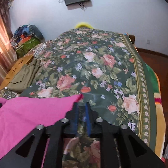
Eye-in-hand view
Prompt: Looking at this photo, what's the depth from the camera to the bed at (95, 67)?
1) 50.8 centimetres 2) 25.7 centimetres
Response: 2)

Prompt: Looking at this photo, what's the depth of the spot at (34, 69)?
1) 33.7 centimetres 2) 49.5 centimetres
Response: 1)

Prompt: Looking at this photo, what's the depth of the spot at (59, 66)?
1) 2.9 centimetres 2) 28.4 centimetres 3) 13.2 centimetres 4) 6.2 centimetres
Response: 2)

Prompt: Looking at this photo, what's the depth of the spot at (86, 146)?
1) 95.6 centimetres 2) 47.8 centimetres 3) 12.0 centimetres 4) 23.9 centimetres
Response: 3)

